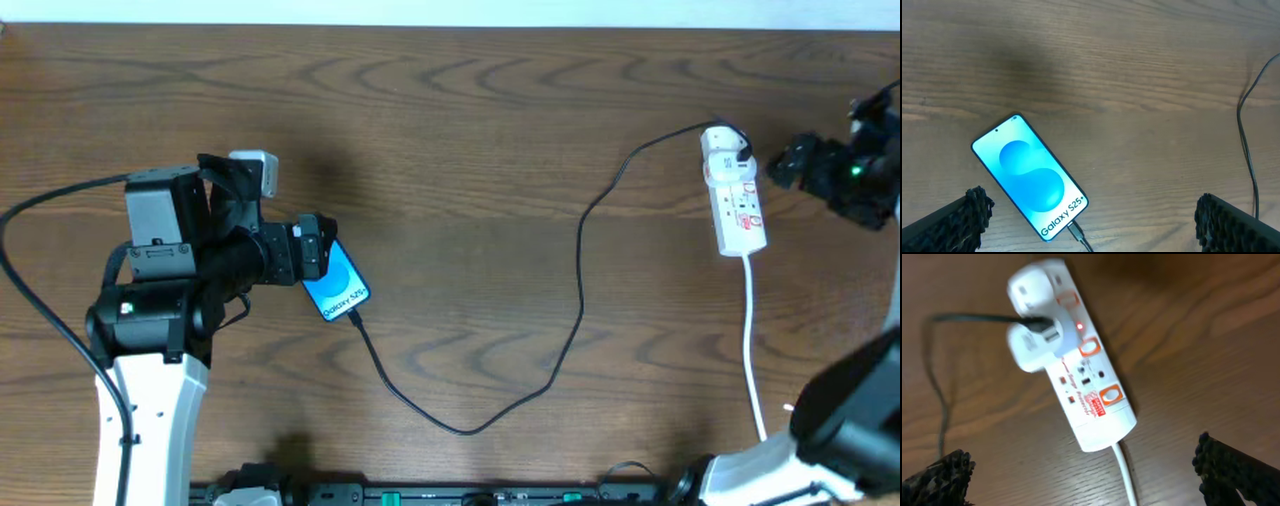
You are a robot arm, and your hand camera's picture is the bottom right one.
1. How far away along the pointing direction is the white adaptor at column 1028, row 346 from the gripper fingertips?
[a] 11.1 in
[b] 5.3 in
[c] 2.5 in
[b] 5.3 in
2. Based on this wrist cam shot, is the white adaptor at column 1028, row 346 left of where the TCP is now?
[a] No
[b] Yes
[b] Yes
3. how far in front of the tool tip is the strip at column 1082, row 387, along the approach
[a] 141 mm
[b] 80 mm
[a] 141 mm
